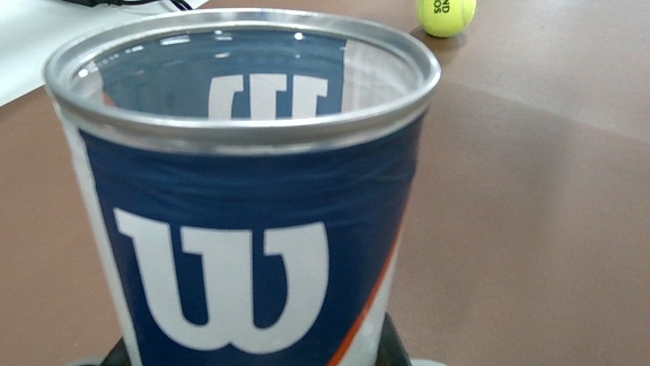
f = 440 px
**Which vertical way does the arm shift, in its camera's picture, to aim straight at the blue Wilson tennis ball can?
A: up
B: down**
A: up

